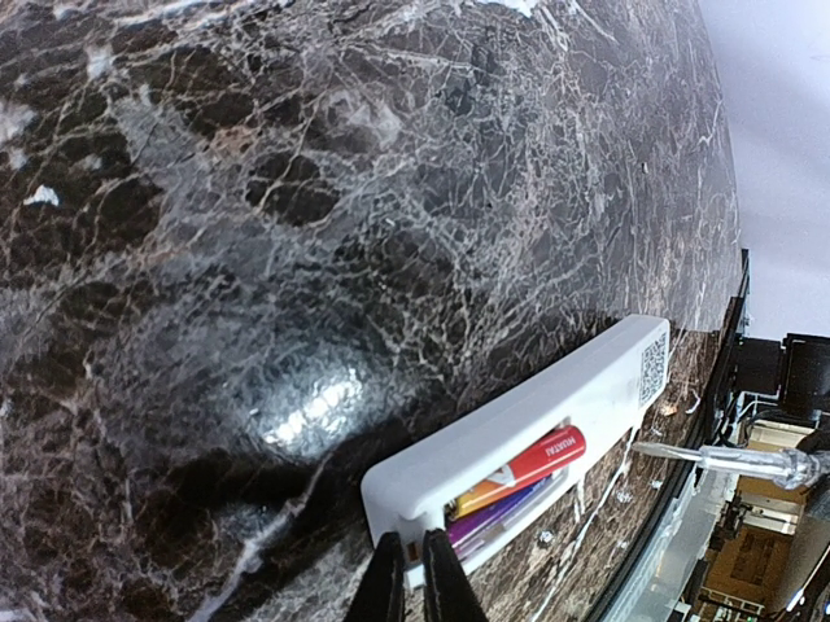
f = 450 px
Input: Output the position of the purple battery minus the position of the fingertips, along camera axes x right, y down, z forward, in millimetres.
Output: (12, 0, 8)
Input: hey, could you tell me where the QR code is compared to the gripper's fingertips? i'd like x, y, z in millimetres, with the camera's axes being x right, y down, z forward.
Output: (99, -31, 69)
